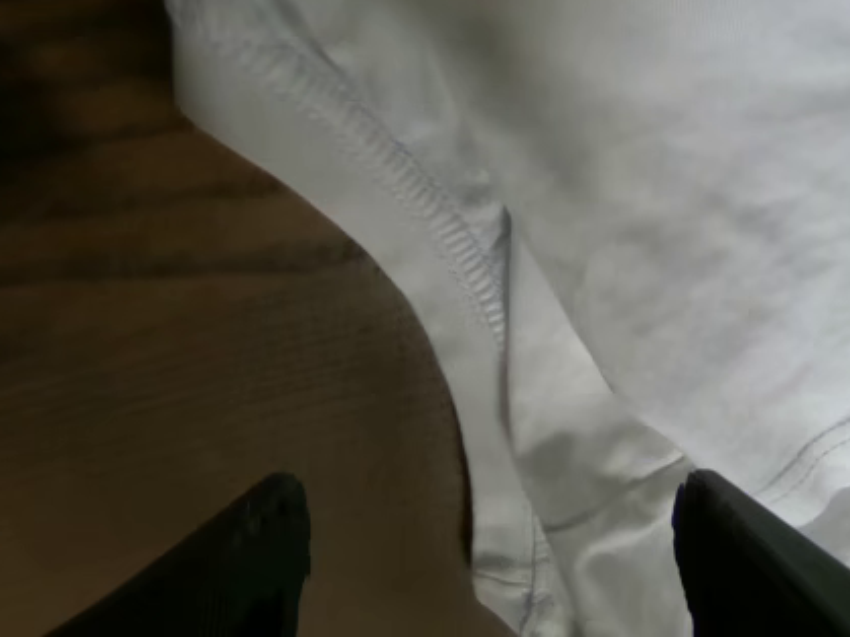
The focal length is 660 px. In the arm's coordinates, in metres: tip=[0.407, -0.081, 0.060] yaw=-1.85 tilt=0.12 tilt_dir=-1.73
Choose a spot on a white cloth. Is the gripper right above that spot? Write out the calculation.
White cloth: pixel (721, 128)
Going straight down, the gripper lands at: (454, 292)
Error right in the image ~ 0.051 m
Error up in the image ~ 0.042 m
Image right, in the arm's axes = (cos(yaw), sin(yaw)) = (cos(-1.85), sin(-1.85)) = (-0.276, -0.961)
Image up, in the arm's axes = (-sin(yaw), cos(yaw)) = (0.961, -0.276)
Move = error right * image right + error up * image up = 0.051 * (-0.276, -0.961) + 0.042 * (0.961, -0.276) = (0.026, -0.061) m
Target = tip + move = (0.407, -0.081) + (0.026, -0.061) = (0.433, -0.142) m
Length of the move = sqrt(0.026**2 + (-0.061)**2) = 0.066 m
Lined up (within 0.02 m)? 0.066 >= 0.02, so no
